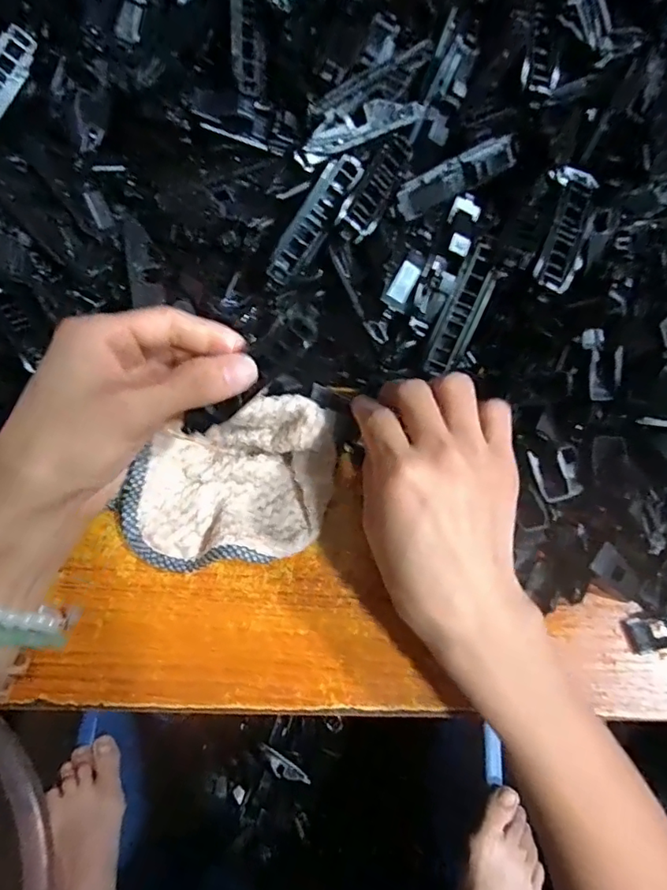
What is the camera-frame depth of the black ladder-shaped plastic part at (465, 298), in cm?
29.4
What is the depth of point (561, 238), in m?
0.28
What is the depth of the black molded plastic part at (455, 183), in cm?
28.7
